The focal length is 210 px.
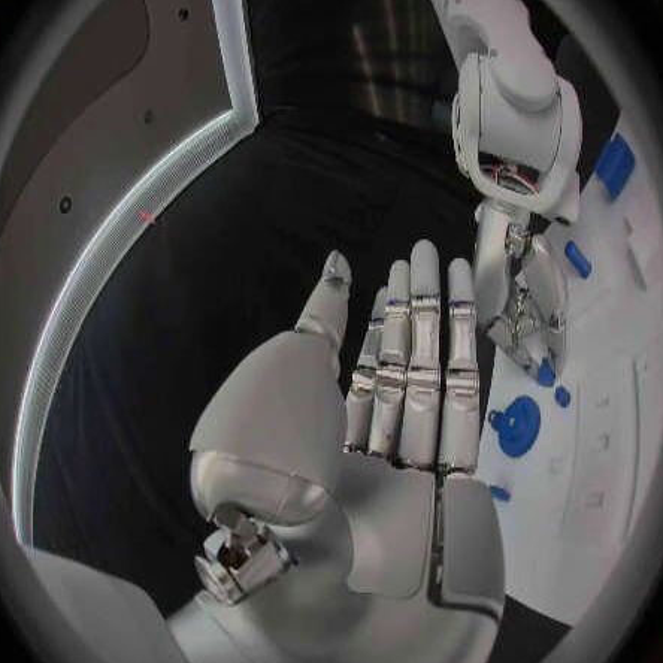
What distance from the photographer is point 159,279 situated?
0.847 m

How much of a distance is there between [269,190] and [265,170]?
232 mm

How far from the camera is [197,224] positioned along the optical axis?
0.998 meters

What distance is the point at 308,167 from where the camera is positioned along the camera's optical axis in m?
1.180

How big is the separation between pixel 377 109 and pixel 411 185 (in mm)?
467

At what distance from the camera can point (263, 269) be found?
0.866 metres

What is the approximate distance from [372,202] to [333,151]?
0.561 metres

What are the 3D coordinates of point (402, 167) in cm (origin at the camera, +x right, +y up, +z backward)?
(47.9, 87.2, -114.3)

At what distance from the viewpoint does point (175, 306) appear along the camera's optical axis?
0.788 meters

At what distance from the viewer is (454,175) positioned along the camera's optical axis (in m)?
0.968

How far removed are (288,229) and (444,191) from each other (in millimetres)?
943

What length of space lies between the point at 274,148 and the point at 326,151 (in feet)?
1.422

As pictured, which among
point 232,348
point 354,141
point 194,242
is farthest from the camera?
point 354,141

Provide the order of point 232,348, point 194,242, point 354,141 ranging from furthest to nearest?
point 354,141 → point 194,242 → point 232,348

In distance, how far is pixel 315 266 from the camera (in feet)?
2.851

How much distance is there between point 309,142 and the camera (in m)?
1.322

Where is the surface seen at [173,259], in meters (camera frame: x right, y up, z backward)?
(-0.876, 0.327, -0.898)

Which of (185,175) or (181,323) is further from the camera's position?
(185,175)

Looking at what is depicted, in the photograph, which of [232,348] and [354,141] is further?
[354,141]

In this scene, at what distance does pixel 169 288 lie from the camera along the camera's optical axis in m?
0.825

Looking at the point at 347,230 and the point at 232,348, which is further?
the point at 347,230

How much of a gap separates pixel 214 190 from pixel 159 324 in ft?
2.784

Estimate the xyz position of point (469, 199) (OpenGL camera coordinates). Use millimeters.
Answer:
(837, 635, -961)
